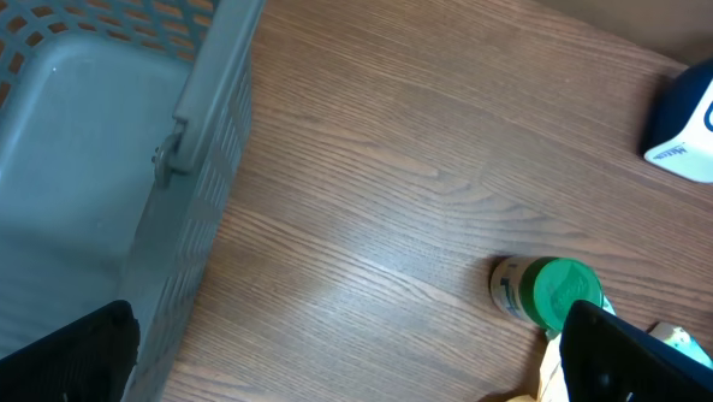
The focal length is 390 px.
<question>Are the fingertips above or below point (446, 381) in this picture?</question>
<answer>In the picture, the fingertips are above point (446, 381).</answer>
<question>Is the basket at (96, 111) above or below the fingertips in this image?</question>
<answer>The basket at (96, 111) appears above the fingertips in the image.</answer>
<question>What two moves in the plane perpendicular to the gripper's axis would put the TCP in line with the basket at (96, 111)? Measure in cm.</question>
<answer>Go 24.9 centimeters left and 3.8 centimeters down.</answer>
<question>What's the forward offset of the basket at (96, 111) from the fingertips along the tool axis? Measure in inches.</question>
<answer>About 13.2 inches, forward only.</answer>
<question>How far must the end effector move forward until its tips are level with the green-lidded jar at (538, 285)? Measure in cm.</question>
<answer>15.9 centimeters forward.</answer>
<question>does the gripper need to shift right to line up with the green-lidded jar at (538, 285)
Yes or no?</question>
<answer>yes</answer>
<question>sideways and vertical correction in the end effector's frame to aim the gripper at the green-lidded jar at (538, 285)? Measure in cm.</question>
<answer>Move 15.7 centimeters right and 12.3 centimeters down.</answer>
